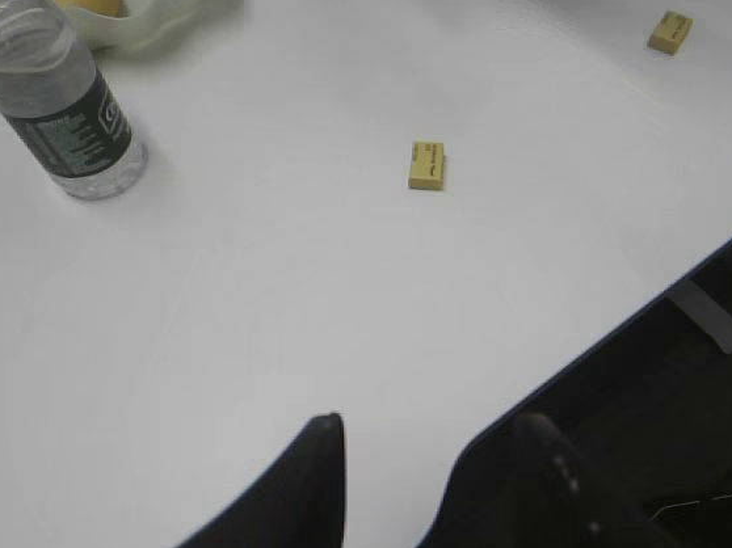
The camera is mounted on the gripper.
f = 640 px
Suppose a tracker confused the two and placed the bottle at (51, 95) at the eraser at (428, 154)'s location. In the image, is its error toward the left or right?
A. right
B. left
A
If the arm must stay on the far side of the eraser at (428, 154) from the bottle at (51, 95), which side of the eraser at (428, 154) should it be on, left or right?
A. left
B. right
B
